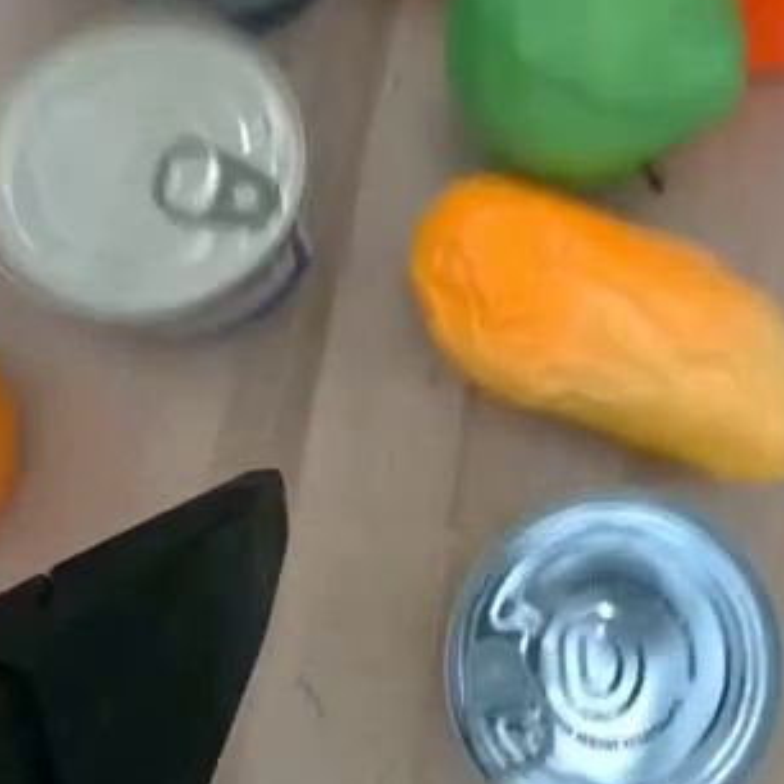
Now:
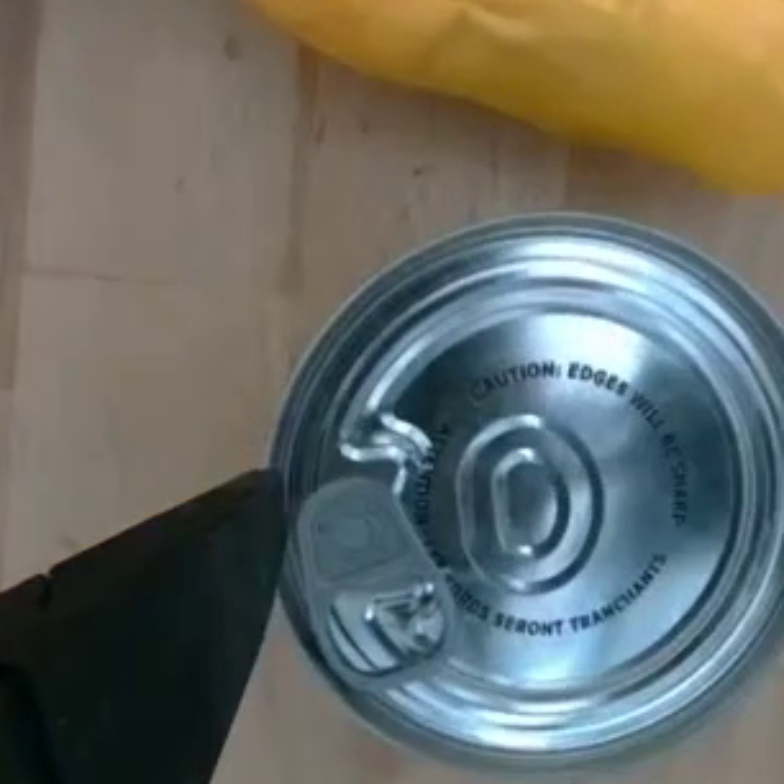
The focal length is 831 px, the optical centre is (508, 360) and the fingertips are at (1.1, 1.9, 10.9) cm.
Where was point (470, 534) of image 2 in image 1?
[563, 679]
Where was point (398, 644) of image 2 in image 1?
[520, 749]
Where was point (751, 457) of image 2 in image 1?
[735, 641]
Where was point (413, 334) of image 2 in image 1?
[533, 556]
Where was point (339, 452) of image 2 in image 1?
[490, 622]
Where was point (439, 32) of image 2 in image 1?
[562, 398]
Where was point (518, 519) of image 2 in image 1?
[592, 672]
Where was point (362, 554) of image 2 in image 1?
[500, 688]
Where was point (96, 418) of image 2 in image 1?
[326, 600]
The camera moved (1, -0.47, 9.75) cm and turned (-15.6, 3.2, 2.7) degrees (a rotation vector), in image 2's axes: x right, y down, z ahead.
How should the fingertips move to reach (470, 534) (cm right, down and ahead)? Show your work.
In image 1: (563, 679)
Lens distortion: small
With the camera's turn undone = (563, 679) rotated by (15.6, -3.2, -2.7) degrees = (523, 437)
Disparity in y = 437 - 534 = -97 px
Pixels from centre = 437 - 360 = 77 px
Depth = (focal length * move down - pixels from centre * move ahead) / disparity = (831 * (-0.47) - 77 * 9.75) / (-97) = (-390.57 - 750.75) / (-97) = -1141.32 / (-97) = 11.8 cm
Right of the camera = (x - centre x) * depth / focal length = (470 - 508) * 11.8 / 831 = -0.5 cm
Down from the camera = (y - centre y) * depth / focal length = (534 - 360) * 11.8 / 831 = 2.5 cm
Offset = (right, down, depth) - fingertips = (-0.5, 2.5, 11.8) - (1.1, 1.9, 10.9) = (-1.6, 0.6, 0.9) cm
Is that point where the fingertips would close? maybe
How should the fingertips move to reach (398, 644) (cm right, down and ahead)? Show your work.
In image 1: (520, 749)
Lens distortion: small
With the camera's turn undone = (520, 749) rotated by (15.6, -3.2, -2.7) degrees = (486, 499)
Disparity in y = 499 - 644 = -145 px
Pixels from centre = 499 - 360 = 139 px
Depth = (focal length * move down - pixels from centre * move ahead) / disparity = (831 * (-0.47) - 139 * 9.75) / (-145) = (-390.57 - 1355.25) / (-145) = -1745.82 / (-145) = 12.0 cm
Right of the camera = (x - centre x) * depth / focal length = (398 - 508) * 12.0 / 831 = -1.6 cm
Down from the camera = (y - centre y) * depth / focal length = (644 - 360) * 12.0 / 831 = 4.1 cm
Offset = (right, down, depth) - fingertips = (-1.6, 4.1, 12.0) - (1.1, 1.9, 10.9) = (-2.7, 2.2, 1.1) cm
Is that point where the fingertips would close? no
